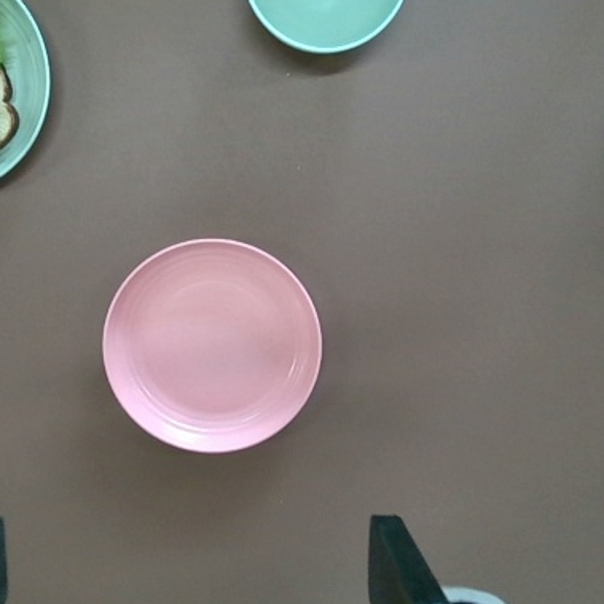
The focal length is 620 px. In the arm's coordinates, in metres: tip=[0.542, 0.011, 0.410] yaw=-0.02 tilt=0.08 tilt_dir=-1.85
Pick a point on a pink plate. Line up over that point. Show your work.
Pink plate: at (211, 333)
Where the gripper would land: (226, 289)
Offset right in the image: about -0.015 m
Offset up in the image: about -0.041 m
Image right, in the arm's axes = (cos(yaw), sin(yaw)) = (cos(-0.02), sin(-0.02)) = (1.000, -0.020)
Image up, in the arm's axes = (-sin(yaw), cos(yaw)) = (0.020, 1.000)
Move = offset right * image right + offset up * image up = -0.015 * (1.000, -0.020) + (-0.041) * (0.020, 1.000) = (-0.016, -0.041) m
Target = tip + move = (0.542, 0.011) + (-0.016, -0.041) = (0.526, -0.030) m
Distance to move = sqrt((-0.016)^2 + (-0.041)^2) = 0.044 m
Lined up already (within 0.02 m)? 0.044 >= 0.02, so no
